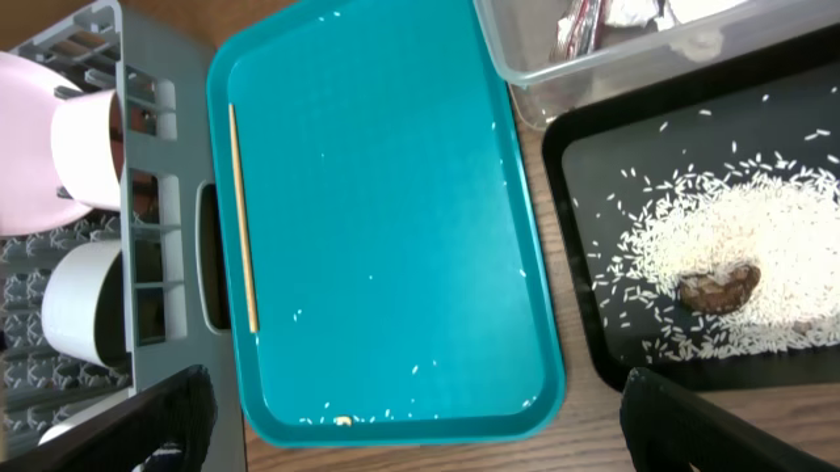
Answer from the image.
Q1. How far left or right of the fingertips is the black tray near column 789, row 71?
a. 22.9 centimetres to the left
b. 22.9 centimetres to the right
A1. b. 22.9 centimetres to the right

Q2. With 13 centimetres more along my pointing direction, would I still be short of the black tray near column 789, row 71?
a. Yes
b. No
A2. a. Yes

